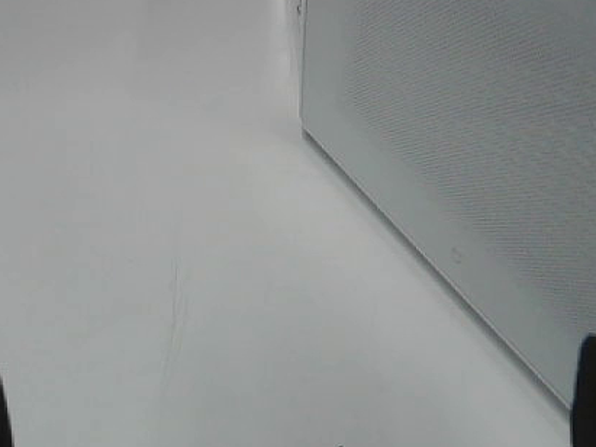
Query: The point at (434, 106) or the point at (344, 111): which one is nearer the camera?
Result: That would be the point at (434, 106).
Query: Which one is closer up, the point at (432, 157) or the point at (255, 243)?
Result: The point at (432, 157), I think.
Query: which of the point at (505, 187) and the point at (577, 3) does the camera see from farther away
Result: Probably the point at (505, 187).
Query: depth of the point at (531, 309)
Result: The camera is 39.2 cm from the point at (531, 309).
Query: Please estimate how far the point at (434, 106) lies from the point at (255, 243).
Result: About 15.3 cm apart.
